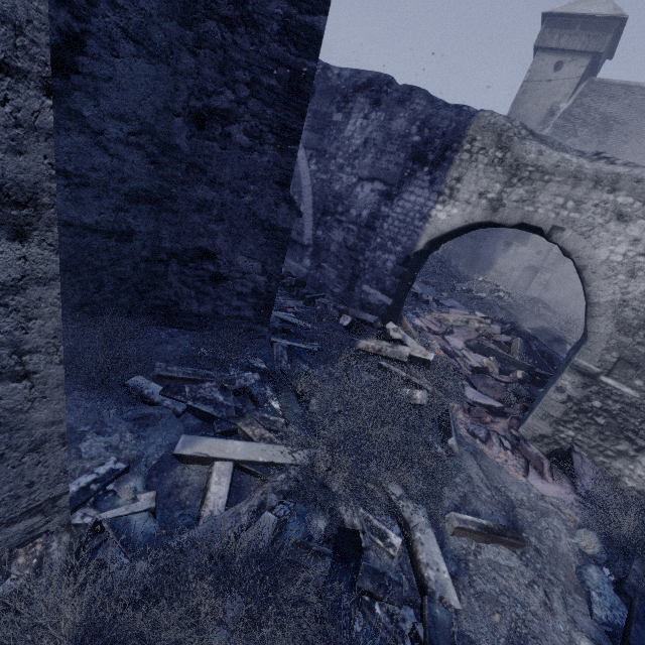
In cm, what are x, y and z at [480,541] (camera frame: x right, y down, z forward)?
(157, 219, 322)

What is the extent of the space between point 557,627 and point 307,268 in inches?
258

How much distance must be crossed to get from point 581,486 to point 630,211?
358 centimetres

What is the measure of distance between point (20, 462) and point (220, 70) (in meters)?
4.09

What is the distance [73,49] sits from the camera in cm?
285

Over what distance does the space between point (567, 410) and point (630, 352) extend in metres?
1.10

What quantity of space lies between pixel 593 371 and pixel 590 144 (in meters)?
21.4

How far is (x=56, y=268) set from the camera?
143cm

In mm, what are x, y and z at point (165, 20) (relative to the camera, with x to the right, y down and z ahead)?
(-1577, -3038, 3246)

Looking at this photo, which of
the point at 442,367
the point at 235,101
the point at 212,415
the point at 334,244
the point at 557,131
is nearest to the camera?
the point at 212,415

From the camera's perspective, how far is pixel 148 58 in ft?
10.8

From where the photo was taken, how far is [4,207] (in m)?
1.21

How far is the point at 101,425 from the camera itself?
3035 mm

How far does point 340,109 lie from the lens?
6.40m

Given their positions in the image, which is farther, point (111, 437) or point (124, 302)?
point (124, 302)

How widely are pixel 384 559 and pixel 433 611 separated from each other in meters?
0.46

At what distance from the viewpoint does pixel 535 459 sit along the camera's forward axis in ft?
14.7

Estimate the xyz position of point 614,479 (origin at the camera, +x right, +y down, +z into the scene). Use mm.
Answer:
(3651, 1961, 4035)

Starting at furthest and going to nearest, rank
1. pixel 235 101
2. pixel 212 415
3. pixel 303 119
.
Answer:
pixel 303 119, pixel 235 101, pixel 212 415

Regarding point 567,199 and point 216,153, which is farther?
point 567,199

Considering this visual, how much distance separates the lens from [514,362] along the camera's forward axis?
24.0 feet

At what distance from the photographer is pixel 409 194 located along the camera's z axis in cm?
577

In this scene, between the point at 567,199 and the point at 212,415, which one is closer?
the point at 212,415
